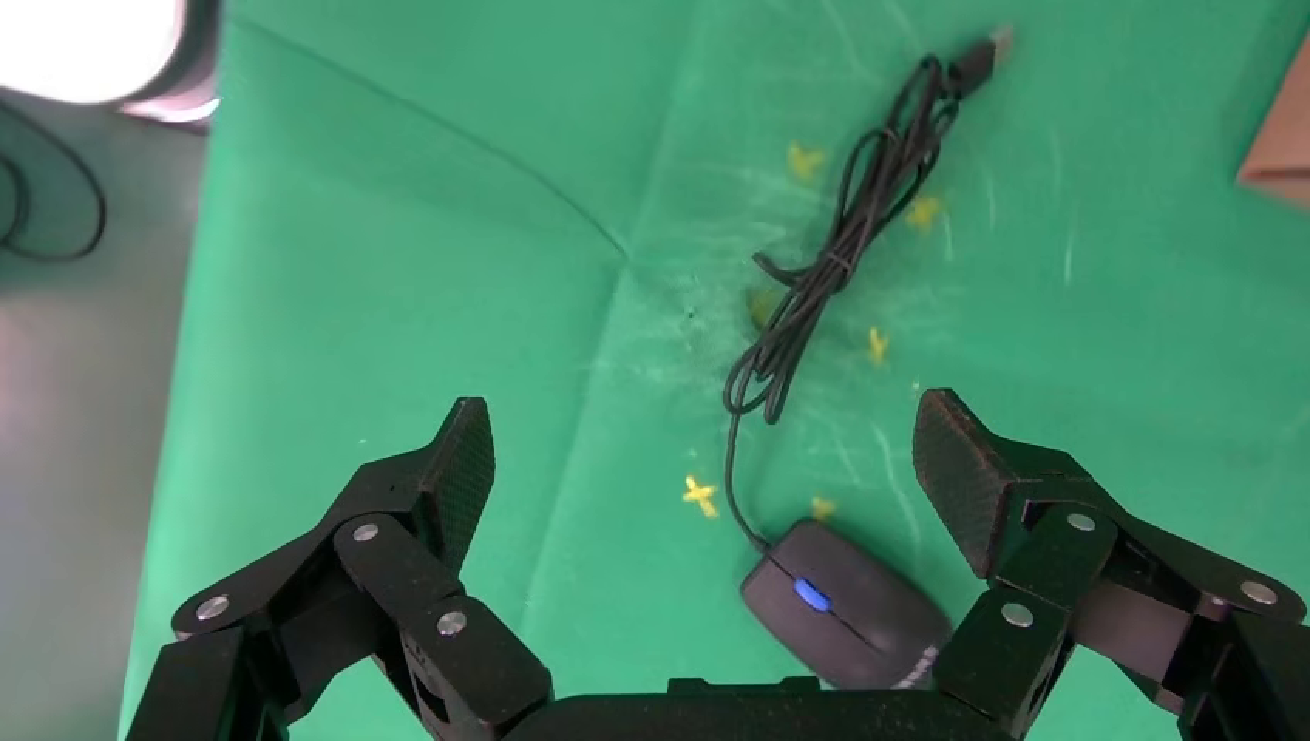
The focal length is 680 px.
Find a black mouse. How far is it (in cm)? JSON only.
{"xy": [842, 607], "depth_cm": 30.7}
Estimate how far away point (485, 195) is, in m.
0.26
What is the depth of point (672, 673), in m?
0.33
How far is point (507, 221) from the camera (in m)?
0.26
